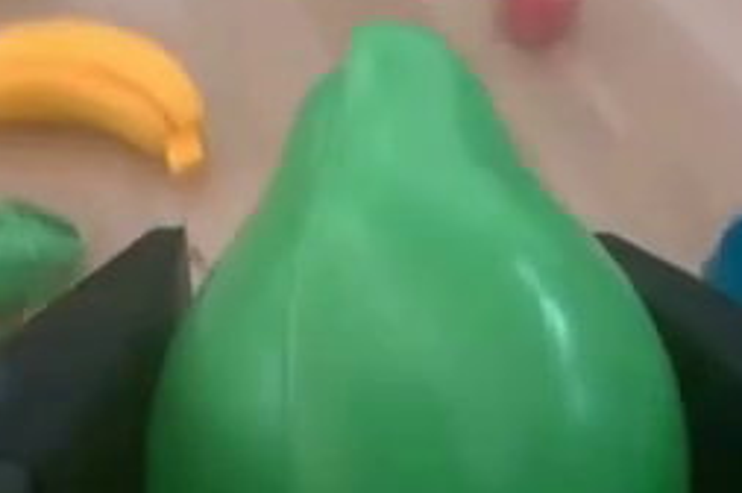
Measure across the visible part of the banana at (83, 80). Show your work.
Actual size ≈ 3.6 cm
Opposite edges: (73, 121), (98, 25)
Size in the image = √((98 - 73)² + (121 - 25)²) = 99 px
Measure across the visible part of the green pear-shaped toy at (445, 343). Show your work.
Actual size ≈ 4.0 cm
Opposite edges: (174, 343), (661, 343)
Size in the image = 661 - 174 = 487 px
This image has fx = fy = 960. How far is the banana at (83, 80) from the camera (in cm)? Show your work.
Depth = focal length × actual size / size in the image = 960 × 3.6 / 99 = 34.9 cm
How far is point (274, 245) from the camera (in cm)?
8.4
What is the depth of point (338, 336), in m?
0.073
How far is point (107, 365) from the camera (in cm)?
7.0
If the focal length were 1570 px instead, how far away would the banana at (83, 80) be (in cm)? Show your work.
Depth = focal length × actual size / size in the image = 1570 × 3.6 / 99 = 57.1 cm
